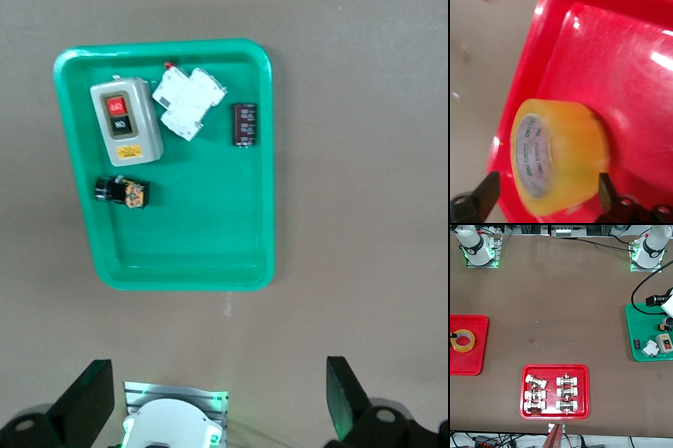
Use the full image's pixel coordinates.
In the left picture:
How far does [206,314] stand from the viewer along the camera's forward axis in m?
0.587

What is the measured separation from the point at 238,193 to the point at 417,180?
0.788 ft

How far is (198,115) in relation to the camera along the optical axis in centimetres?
43.4

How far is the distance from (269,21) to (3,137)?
38.4cm

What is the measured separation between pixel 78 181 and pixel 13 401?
510mm

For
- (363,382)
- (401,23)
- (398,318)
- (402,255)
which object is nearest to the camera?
(401,23)

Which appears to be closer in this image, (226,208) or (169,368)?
(226,208)

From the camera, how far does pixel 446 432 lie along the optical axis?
3.60 inches

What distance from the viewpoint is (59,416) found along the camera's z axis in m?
0.115

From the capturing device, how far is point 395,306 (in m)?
0.542

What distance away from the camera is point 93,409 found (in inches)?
5.17

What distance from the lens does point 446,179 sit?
18.10 inches

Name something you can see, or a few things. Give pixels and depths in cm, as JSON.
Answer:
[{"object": "green tray", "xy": [251, 187], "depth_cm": 49.6}]

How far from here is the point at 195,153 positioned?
0.488 m

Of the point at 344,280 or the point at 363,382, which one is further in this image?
the point at 363,382

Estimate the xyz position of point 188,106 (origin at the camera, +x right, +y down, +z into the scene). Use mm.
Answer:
(-41, -138, 431)

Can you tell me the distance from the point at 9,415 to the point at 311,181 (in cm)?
74.4

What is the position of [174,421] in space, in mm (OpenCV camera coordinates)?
(-88, 349, 637)
